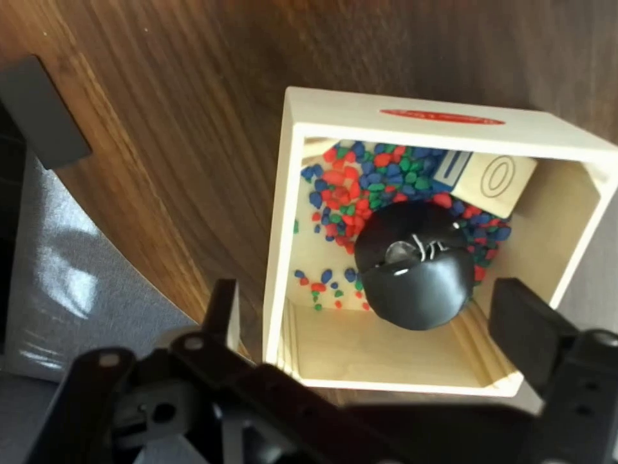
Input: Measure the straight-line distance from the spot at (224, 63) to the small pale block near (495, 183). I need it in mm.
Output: 134
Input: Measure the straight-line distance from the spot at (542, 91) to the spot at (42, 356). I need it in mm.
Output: 1160
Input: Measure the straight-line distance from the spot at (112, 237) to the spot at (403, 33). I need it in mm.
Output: 180
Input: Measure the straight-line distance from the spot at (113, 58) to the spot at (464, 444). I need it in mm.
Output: 204
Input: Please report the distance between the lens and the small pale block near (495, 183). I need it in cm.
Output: 21.6
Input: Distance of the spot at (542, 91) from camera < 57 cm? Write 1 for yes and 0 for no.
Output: 1
